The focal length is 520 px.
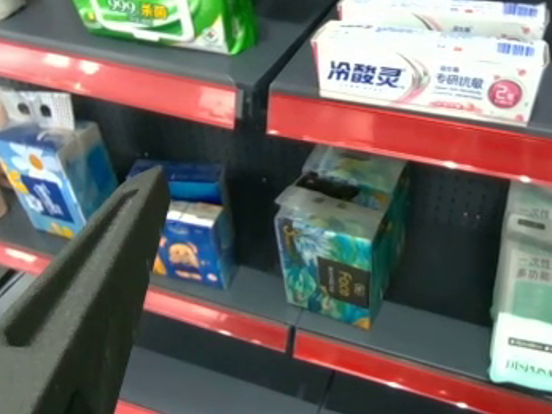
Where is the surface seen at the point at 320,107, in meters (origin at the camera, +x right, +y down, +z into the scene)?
(0.040, -0.087, 0.462)

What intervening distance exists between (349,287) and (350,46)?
33.2 centimetres

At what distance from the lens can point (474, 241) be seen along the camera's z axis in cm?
79.7

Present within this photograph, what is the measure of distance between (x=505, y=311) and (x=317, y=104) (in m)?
0.379

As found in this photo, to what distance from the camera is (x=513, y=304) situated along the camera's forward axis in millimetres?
634

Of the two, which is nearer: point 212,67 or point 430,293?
point 212,67

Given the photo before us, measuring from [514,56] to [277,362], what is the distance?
0.785m

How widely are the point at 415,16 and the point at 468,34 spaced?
4.9cm

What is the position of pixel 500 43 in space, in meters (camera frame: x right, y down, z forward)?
(0.176, -0.128, 0.394)

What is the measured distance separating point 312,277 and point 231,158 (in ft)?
0.917

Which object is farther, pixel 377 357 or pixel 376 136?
pixel 377 357

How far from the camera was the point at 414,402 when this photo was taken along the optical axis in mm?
949

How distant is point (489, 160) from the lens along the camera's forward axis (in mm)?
416

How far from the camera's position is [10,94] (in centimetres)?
78.5

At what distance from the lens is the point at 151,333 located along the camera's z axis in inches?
42.72

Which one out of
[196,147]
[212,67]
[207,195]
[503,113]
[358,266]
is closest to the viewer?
[503,113]

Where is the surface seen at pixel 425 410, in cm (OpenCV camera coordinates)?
(27.8, 37.7, 93.7)

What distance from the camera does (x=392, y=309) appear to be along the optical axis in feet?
2.372

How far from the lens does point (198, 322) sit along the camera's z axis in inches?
29.52

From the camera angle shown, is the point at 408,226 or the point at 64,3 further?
the point at 408,226

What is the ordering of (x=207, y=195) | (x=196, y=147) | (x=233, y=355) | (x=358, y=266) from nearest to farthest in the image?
1. (x=358, y=266)
2. (x=207, y=195)
3. (x=196, y=147)
4. (x=233, y=355)

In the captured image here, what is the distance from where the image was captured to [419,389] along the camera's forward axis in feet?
2.148

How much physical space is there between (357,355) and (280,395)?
346mm
